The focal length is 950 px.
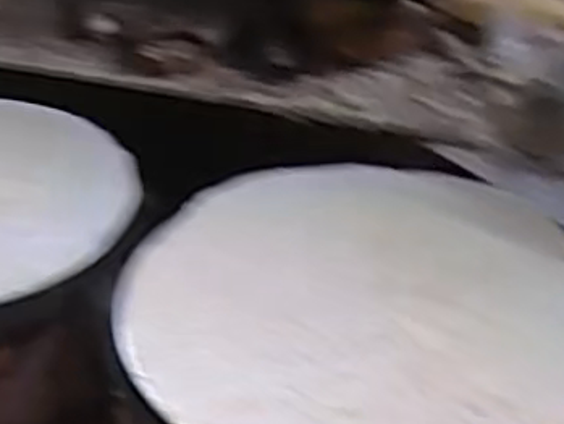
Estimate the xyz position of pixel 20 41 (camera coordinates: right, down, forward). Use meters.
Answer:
(-0.322, -0.209, 1.133)

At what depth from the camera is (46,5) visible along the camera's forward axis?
3.937 ft

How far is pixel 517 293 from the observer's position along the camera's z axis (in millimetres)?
752

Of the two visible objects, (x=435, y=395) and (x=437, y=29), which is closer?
(x=435, y=395)

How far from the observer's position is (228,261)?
773 mm

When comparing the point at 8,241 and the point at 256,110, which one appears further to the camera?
the point at 256,110

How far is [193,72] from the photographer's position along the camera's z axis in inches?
41.72

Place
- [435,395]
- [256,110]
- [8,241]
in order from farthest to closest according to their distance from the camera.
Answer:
[256,110] > [8,241] > [435,395]

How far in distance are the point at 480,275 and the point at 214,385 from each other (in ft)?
0.765

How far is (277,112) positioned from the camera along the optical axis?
1.016 metres

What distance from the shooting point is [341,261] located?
0.781m

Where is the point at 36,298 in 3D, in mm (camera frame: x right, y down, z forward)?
(-202, 71, 762)

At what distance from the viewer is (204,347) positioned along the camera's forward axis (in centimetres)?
69.6

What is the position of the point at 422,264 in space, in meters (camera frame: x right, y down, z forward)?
(0.108, 0.041, 0.779)

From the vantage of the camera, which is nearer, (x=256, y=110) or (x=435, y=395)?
(x=435, y=395)

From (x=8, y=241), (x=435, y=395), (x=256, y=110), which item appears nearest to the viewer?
(x=435, y=395)

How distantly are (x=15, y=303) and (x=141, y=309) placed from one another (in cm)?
11.1

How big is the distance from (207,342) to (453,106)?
0.443 meters

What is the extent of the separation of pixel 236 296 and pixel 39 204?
8.83 inches

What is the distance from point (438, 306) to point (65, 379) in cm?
31.8

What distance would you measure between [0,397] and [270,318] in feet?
0.861

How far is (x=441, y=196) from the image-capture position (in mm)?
867

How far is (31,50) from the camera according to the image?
112.0 centimetres
